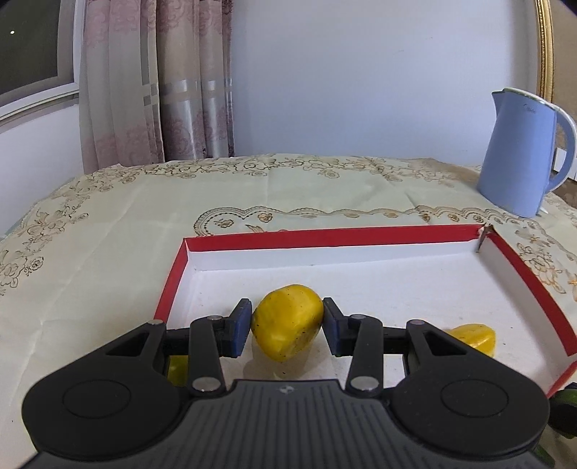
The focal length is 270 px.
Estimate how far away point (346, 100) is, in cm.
96.3
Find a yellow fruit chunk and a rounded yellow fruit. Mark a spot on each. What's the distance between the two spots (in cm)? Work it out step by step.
Yellow fruit chunk: at (479, 336), depth ≈ 14.0 cm
Rounded yellow fruit: at (287, 319), depth ≈ 13.1 cm
Gap across the image ≈ 13.2 cm
Depth gap = 14.0 - 13.1 = 0.9 cm
Distance = √(gap across the image² + depth gap²) = √(13.2² + 0.9²) = 13.2 cm
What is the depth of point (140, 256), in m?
0.254
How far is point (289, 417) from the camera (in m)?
0.049
